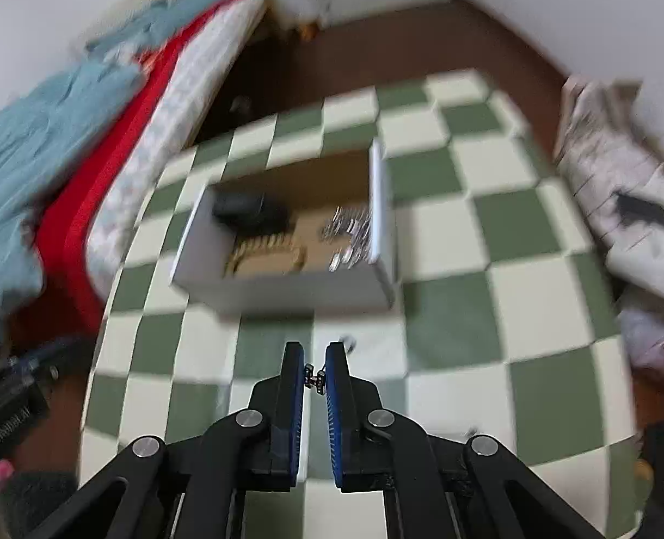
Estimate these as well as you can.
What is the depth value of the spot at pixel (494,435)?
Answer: Roughly 8 in
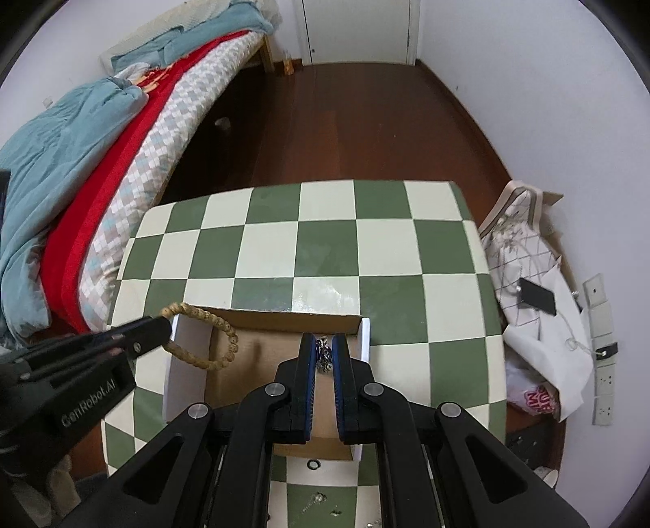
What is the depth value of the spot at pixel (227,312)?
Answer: Roughly 9 in
